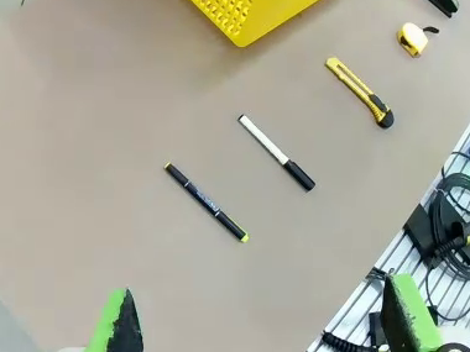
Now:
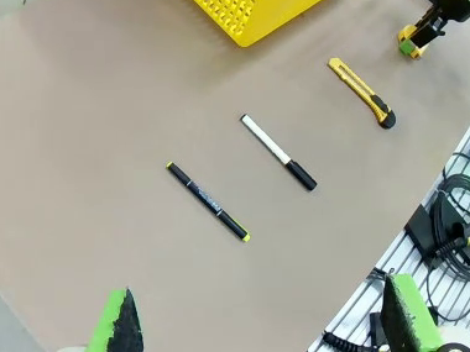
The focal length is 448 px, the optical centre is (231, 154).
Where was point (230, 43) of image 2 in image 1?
[228, 44]
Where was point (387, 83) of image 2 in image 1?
[386, 82]
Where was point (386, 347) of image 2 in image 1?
[386, 347]
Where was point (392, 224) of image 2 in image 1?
[392, 224]
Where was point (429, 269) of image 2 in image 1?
[429, 269]
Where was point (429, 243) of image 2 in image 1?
[428, 243]
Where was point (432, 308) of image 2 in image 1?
[431, 307]
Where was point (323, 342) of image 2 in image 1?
[322, 342]
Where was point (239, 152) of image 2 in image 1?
[237, 152]
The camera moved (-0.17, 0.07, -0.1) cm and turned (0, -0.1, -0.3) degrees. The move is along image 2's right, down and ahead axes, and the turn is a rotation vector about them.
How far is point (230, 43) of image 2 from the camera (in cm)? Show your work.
Match in image 1: (228, 44)
Lens distortion: small
With the camera's turn undone = (228, 44) rotated by (0, 0.1, 0.3) degrees = (229, 44)
Disparity in x = 229 - 230 = -1 px, too small to triangulate
Estimated depth ≈ 65.1 cm
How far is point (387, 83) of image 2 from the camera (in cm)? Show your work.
Match in image 1: (386, 82)
Lens distortion: too large to triangulate
Estimated depth ≈ 73.0 cm
